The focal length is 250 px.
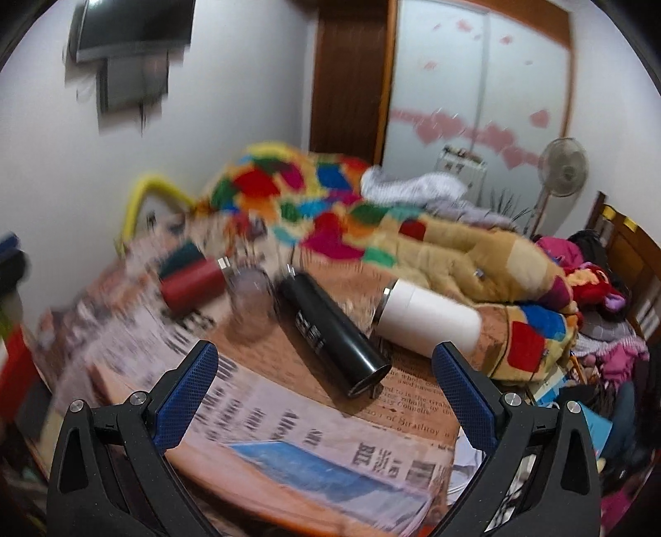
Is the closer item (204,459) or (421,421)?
(204,459)

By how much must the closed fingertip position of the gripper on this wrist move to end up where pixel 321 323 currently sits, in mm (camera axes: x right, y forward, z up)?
(-2, 178, -25)

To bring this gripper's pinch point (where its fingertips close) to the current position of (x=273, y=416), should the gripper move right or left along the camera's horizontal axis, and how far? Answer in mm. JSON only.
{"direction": "left", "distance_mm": 60}

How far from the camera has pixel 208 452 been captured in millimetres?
223

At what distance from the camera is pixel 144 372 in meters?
0.291

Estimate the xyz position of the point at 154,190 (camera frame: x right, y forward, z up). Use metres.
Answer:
(-0.991, 1.214, 0.491)

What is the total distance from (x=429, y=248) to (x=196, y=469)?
689 mm

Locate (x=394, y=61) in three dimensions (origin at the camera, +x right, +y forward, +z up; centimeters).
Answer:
(57.4, 144.1, 168.0)

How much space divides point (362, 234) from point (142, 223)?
1.279m

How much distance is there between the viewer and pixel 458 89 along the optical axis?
4.532ft

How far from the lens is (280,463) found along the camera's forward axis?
0.738 feet

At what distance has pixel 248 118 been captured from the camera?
69.94 inches

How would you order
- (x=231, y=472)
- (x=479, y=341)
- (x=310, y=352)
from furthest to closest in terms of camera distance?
1. (x=479, y=341)
2. (x=310, y=352)
3. (x=231, y=472)

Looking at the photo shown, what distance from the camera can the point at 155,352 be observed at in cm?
31.9

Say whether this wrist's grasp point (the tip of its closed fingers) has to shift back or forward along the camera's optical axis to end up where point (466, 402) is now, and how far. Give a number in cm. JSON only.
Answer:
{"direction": "back", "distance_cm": 5.2}

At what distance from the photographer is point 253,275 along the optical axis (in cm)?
33.6

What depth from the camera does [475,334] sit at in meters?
0.275

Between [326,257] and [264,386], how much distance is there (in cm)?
39.5

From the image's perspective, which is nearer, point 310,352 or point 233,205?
point 310,352

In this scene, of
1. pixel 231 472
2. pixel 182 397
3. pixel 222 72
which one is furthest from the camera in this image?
pixel 222 72

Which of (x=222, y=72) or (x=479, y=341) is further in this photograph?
(x=222, y=72)

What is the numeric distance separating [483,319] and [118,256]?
64.67 inches

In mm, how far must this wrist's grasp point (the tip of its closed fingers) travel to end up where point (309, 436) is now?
197

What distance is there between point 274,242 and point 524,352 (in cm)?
67.3

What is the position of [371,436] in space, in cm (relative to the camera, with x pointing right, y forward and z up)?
(5.8, 25.2, -19.2)

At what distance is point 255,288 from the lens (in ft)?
1.048

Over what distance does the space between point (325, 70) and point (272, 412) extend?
3.045m
